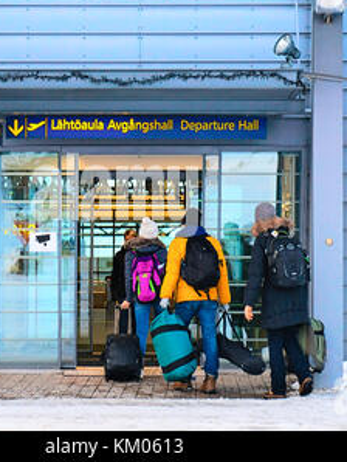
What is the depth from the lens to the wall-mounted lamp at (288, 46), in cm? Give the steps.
Edges: (281, 34), (294, 60)
True span across the line of sight ~ 29.4 cm
Span in the image = sqrt((294 - 281)**2 + (60 - 34)**2) = 29 px
Focal length ~ 820 px
Distance from the camera = focal length * true span / span in the image = 820 * 29.4 / 29 = 831.3 cm
